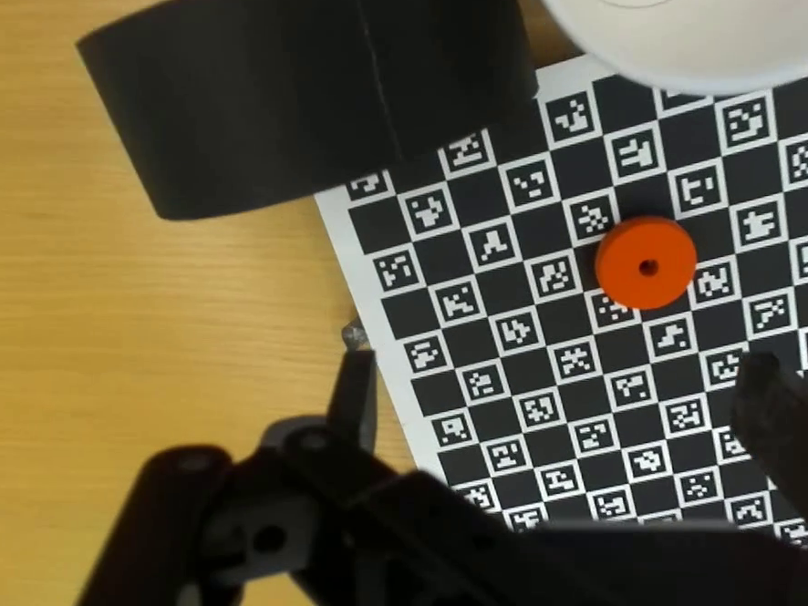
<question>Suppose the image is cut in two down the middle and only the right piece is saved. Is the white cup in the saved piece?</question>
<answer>yes</answer>
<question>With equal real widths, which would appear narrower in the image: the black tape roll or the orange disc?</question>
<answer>the orange disc</answer>
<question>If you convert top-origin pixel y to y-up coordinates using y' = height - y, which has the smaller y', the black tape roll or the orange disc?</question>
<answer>the orange disc</answer>
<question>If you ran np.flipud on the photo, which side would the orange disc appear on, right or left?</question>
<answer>right</answer>
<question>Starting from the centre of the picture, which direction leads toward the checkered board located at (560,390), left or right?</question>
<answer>right</answer>
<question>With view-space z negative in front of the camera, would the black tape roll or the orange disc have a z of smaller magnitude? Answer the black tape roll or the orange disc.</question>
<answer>the black tape roll</answer>
